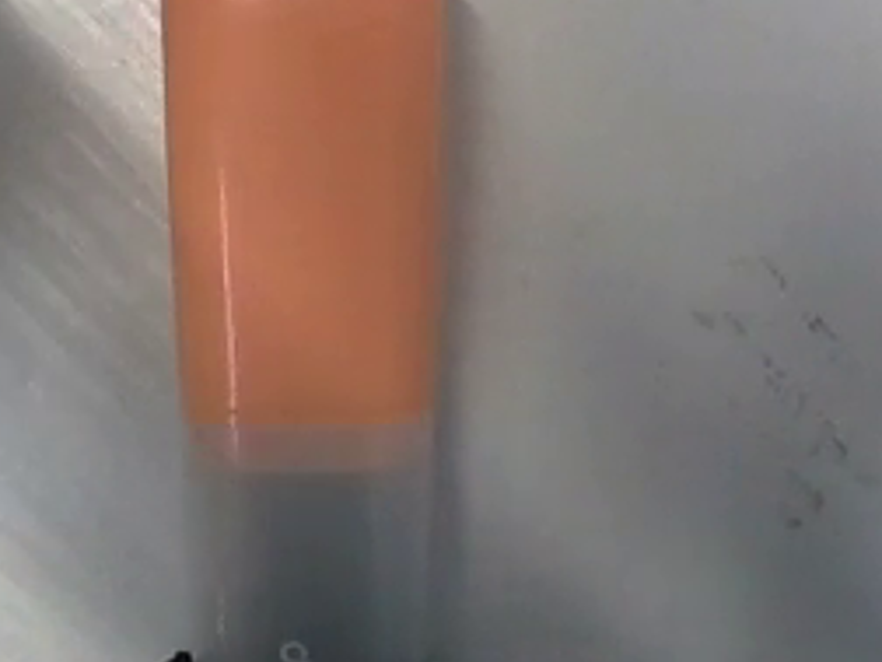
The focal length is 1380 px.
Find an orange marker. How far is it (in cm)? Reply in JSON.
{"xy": [302, 29], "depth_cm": 11.1}
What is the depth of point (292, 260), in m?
0.118
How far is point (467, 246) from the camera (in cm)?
13.2
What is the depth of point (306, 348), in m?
0.121
